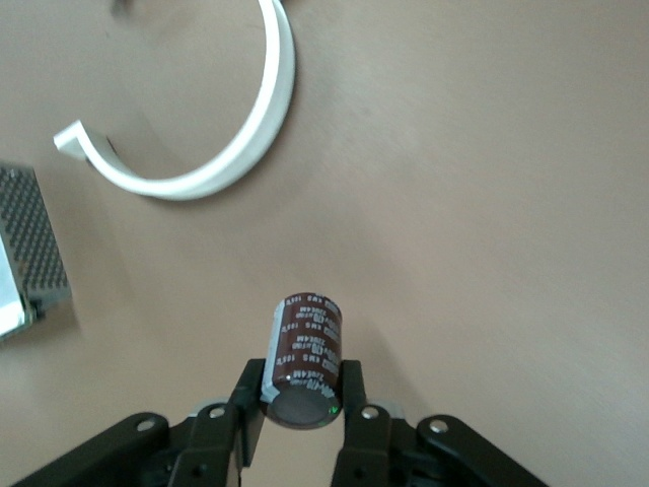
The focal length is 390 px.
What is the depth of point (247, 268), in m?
0.25
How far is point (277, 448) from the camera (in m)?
0.25
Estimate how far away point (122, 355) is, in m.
0.28
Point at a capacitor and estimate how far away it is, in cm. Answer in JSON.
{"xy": [302, 360], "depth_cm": 13.6}
